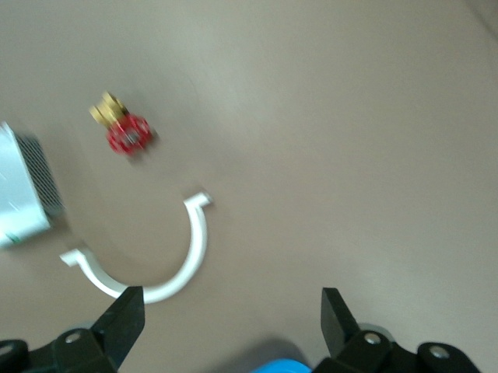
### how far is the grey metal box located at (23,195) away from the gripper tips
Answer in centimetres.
Estimated at 33.4 centimetres.

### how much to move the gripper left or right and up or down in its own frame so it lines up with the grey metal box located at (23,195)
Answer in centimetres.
Shift 26.5 centimetres left and 3.8 centimetres up.

